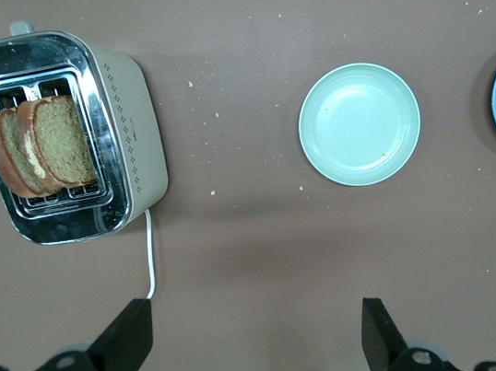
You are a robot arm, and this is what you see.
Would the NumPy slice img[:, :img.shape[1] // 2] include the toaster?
yes
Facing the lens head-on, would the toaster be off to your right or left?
right
